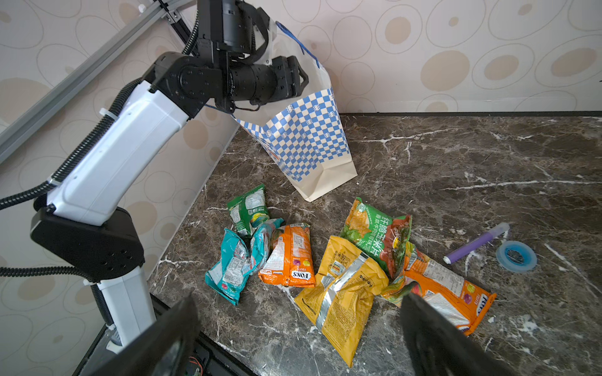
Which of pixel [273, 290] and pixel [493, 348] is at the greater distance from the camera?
pixel [273, 290]

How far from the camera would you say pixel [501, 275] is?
38.2 centimeters

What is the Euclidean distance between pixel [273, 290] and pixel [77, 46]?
73.2 centimeters

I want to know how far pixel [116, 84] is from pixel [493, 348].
100.9 centimeters

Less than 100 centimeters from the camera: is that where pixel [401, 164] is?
yep

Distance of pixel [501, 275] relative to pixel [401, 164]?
29.0 centimeters

